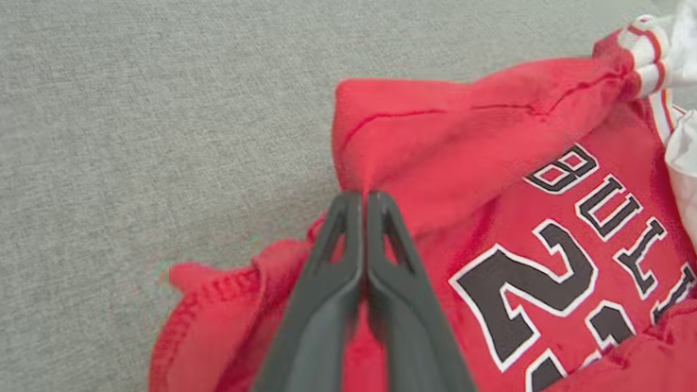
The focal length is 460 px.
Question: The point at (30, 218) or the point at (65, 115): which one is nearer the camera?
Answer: The point at (30, 218)

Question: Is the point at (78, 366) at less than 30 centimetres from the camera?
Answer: Yes

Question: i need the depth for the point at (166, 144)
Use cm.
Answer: About 18.5 centimetres

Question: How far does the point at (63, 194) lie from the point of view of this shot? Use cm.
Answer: About 16.2 centimetres

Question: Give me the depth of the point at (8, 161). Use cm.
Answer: About 16.1 centimetres

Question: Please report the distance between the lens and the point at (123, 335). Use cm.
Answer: About 14.5 centimetres

